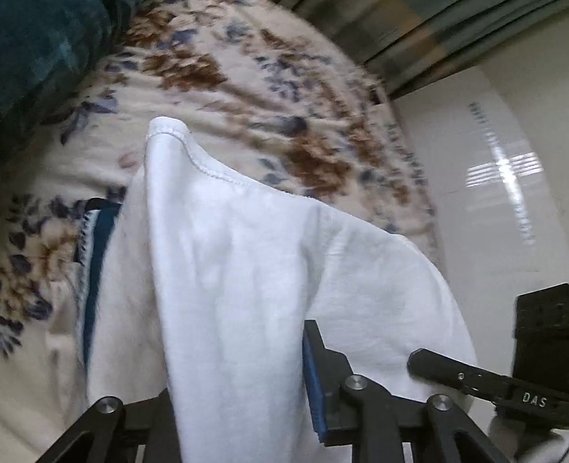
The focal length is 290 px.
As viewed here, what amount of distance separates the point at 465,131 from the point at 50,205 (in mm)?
1497

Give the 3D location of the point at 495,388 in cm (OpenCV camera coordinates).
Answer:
(21.3, 14.7, 19.1)

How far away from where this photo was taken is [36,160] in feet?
0.998

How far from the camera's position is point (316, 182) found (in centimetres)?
68.5

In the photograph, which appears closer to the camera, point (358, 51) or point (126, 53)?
point (126, 53)

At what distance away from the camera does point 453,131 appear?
45.02 inches

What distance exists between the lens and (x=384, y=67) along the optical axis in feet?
4.344

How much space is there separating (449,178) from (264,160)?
93.3cm

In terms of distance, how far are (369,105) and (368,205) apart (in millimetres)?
606

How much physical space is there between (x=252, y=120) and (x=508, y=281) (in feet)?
3.421

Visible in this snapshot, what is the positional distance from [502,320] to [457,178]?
62.5 cm

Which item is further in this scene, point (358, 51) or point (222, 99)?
point (358, 51)

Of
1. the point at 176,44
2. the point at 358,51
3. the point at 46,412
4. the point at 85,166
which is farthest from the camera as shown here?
the point at 358,51

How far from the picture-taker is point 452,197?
1084mm

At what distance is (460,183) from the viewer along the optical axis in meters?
1.069

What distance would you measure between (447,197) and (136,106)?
118.3cm

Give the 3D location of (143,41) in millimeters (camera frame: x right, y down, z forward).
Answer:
(-317, -451, 496)

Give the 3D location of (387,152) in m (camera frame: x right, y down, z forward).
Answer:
(0.407, -0.315, 1.047)

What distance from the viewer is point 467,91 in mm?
1123

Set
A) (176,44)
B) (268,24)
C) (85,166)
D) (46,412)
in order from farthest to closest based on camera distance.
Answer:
1. (268,24)
2. (176,44)
3. (85,166)
4. (46,412)

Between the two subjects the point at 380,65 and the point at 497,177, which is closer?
the point at 497,177

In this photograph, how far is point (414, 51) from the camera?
1.194 metres

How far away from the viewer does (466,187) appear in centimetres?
105.0
